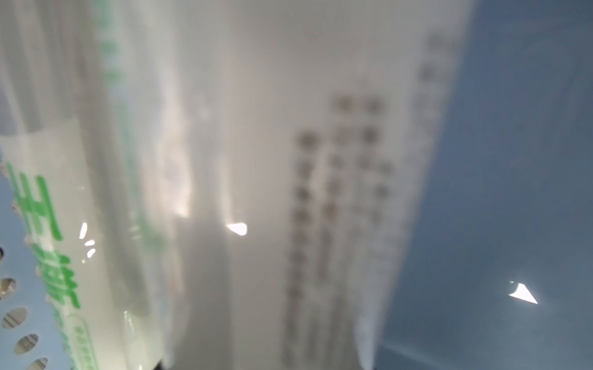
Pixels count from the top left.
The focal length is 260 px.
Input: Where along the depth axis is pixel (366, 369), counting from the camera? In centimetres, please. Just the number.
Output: 7.4
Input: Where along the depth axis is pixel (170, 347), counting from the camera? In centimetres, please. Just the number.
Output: 7.0
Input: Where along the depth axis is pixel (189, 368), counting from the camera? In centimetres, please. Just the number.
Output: 6.4
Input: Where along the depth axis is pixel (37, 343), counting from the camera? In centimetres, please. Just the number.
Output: 11.4
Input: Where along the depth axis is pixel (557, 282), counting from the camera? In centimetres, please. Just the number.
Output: 6.9
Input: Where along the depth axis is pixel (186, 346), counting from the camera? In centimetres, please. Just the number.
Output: 6.7
